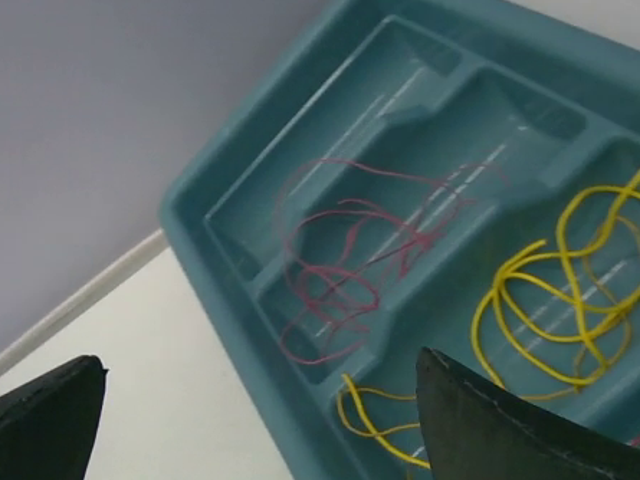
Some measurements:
What's the distance from the claw tips to the teal compartment tray seen at <423, 75>? Round it. Answer in a sentence. Answer: I'd put it at 17 in.
